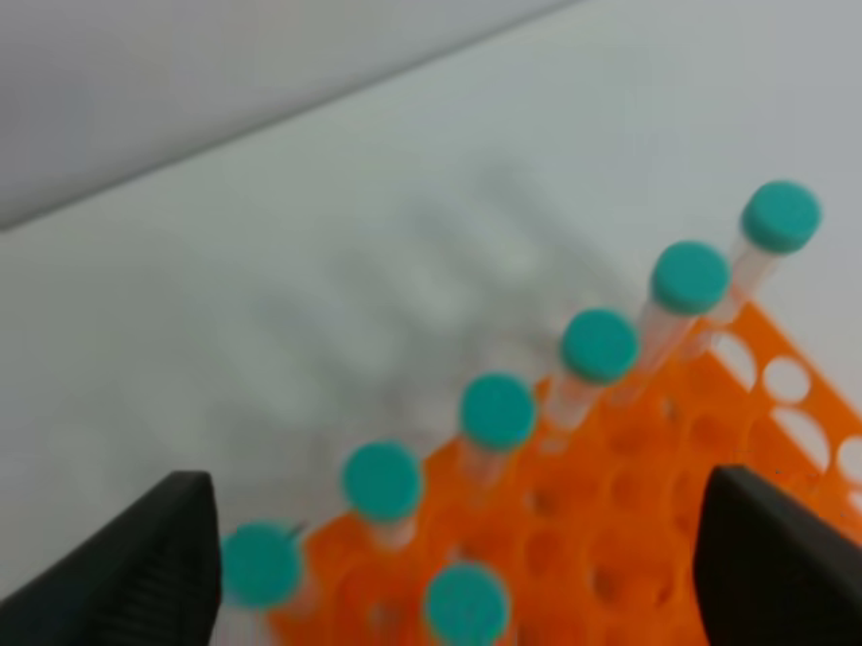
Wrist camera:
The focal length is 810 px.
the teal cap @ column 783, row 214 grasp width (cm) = 2
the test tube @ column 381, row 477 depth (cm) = 22
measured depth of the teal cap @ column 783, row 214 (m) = 0.25
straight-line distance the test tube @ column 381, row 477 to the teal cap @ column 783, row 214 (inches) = 6
